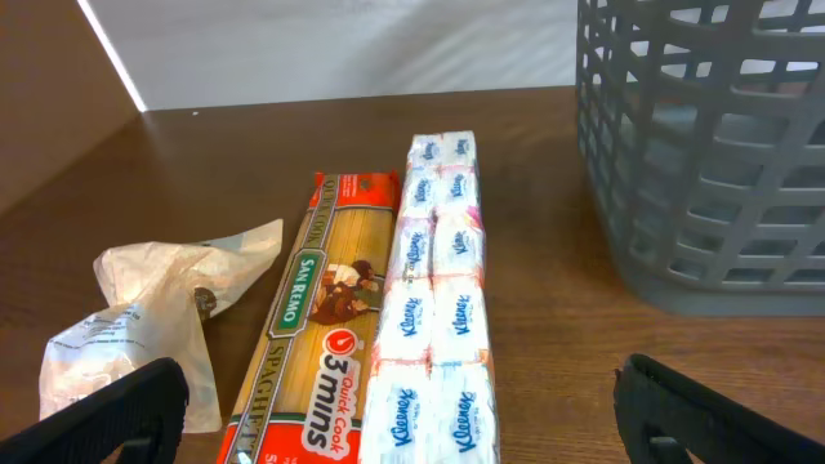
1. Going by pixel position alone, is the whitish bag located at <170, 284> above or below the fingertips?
Above
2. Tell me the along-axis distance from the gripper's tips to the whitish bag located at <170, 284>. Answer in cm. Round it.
About 16 centimetres
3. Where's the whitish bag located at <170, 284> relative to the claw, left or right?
Left
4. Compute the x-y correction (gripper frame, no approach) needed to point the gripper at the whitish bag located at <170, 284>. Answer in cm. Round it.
Left 16 centimetres, down 8 centimetres
